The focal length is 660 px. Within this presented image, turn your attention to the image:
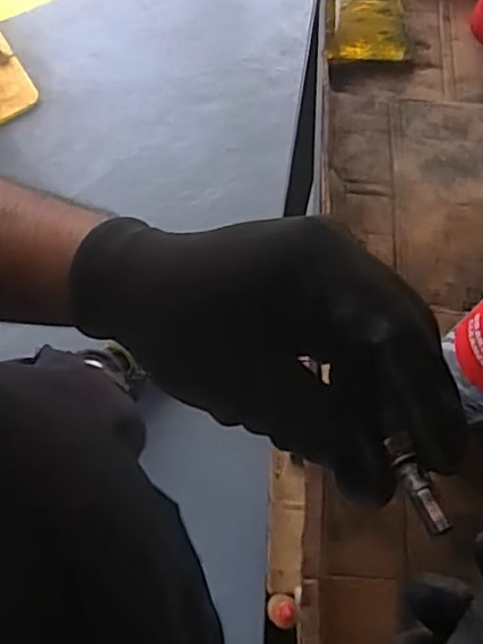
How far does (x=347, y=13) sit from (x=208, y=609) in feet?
1.851

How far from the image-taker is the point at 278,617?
1112 millimetres

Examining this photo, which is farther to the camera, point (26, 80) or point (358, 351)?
point (26, 80)

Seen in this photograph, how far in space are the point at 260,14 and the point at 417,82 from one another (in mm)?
1209

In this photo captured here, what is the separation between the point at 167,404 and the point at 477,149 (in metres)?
0.825

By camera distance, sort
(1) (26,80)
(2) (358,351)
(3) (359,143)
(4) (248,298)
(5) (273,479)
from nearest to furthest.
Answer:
(2) (358,351) < (4) (248,298) < (3) (359,143) < (5) (273,479) < (1) (26,80)

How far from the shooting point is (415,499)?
229 mm

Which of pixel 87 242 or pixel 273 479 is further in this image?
pixel 273 479

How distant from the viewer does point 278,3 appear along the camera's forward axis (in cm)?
170.8

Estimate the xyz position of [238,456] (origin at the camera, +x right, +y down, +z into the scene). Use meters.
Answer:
(-0.006, 0.237, 1.268)

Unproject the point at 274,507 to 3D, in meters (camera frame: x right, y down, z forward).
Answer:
(0.057, 0.310, 1.210)

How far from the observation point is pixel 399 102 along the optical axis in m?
0.634

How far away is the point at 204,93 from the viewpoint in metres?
1.577

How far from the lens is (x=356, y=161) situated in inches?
23.82

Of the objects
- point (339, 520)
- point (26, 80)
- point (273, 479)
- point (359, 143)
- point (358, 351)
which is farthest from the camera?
point (26, 80)

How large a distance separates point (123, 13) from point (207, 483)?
121.3 centimetres

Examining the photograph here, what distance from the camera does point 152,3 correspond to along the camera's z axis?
169.3 cm

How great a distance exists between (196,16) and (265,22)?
189 mm

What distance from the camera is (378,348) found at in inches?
8.91

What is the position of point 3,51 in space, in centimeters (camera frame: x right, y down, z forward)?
(-59.5, -67.5, 156.4)

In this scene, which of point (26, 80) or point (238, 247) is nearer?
point (238, 247)

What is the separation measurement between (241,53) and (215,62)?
72 millimetres

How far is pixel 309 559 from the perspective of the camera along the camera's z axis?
0.455m
